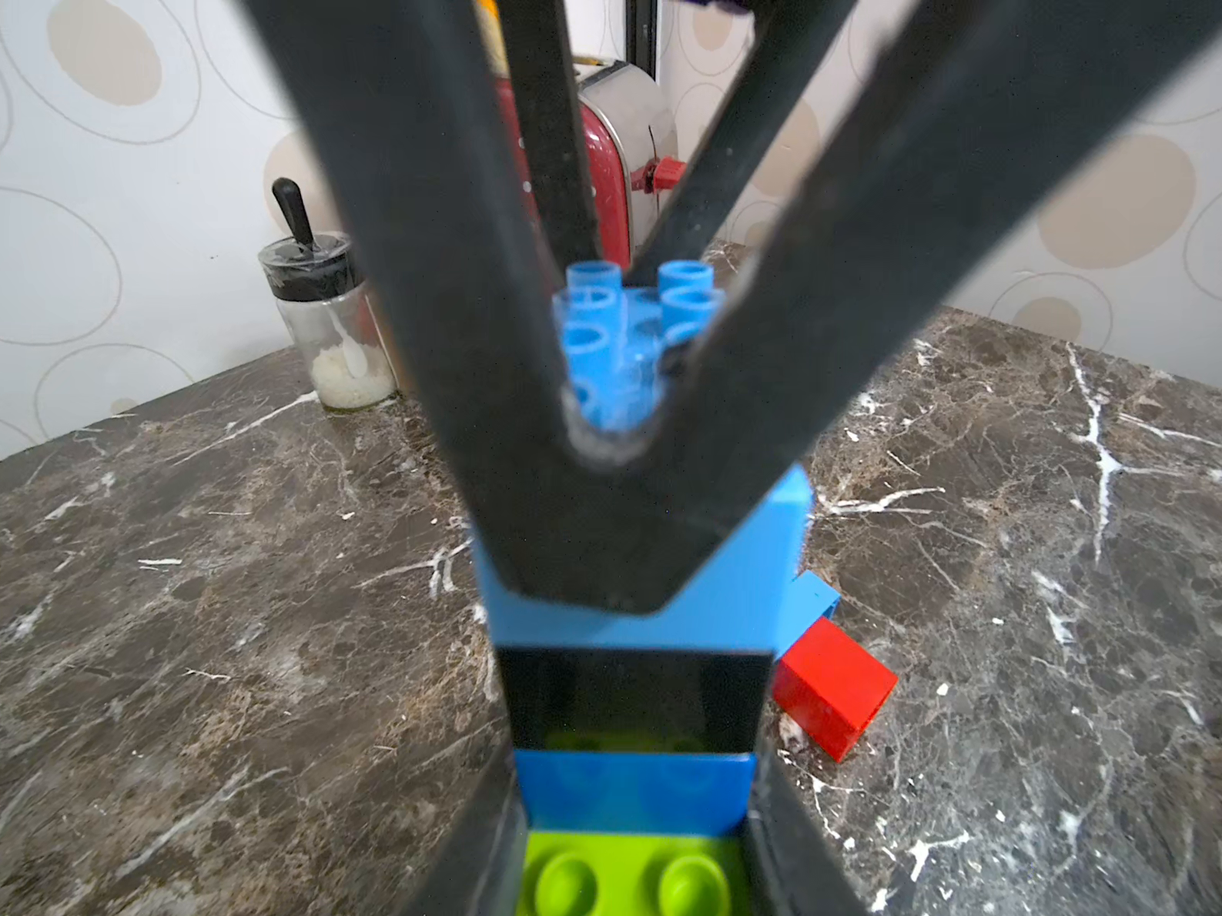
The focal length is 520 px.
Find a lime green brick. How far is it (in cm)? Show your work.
Pixel: (593, 877)
Endpoints: (523, 877), (745, 877)
Apparent size = 745 - 523 = 222 px
Real size ~ 2.9 cm
Distance from the camera = focal length * real size / apparent size = 520 * 2.9 / 222 = 6.8 cm
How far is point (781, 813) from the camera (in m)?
0.072
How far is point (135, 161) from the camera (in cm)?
40.5
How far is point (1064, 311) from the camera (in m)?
0.521
